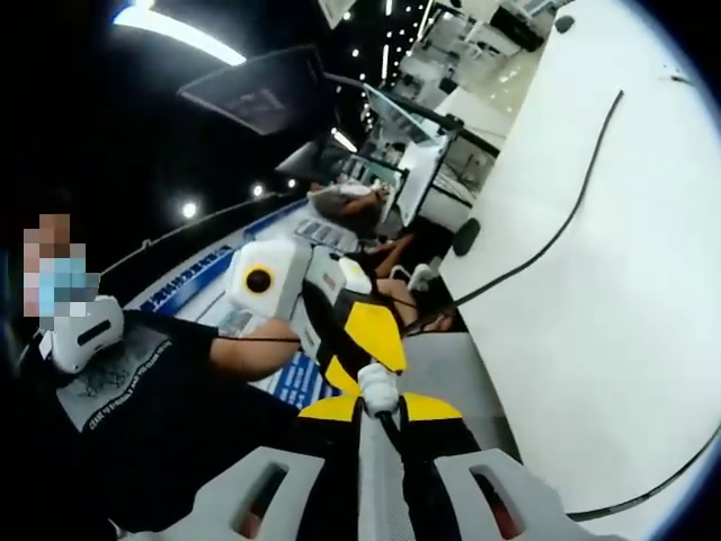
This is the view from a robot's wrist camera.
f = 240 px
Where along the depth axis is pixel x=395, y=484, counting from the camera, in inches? 8.2
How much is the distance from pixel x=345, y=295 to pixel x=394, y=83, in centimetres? 609.0
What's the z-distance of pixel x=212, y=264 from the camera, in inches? 75.5
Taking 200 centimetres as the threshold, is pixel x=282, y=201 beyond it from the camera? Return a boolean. true
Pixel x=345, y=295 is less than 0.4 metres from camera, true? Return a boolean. true
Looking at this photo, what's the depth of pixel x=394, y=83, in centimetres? 413.6
